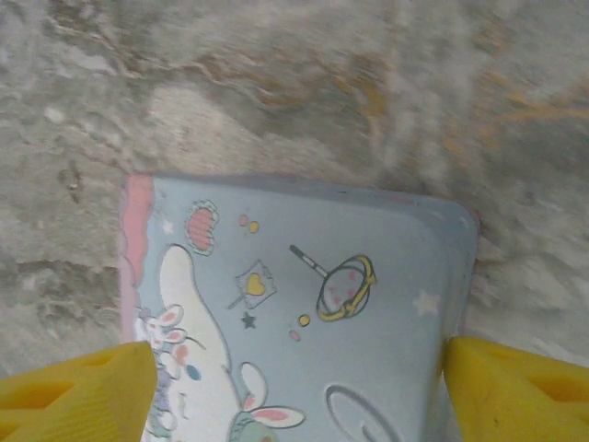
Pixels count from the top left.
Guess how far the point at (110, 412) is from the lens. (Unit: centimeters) It's 7.4 cm away.
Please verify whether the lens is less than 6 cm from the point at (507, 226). No
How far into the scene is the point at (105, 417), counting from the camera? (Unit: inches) Its depth is about 2.8 in.
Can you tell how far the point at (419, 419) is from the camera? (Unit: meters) About 0.092 m from the camera.
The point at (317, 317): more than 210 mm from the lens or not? No
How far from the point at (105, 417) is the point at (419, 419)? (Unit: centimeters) Looks like 7.4 cm.
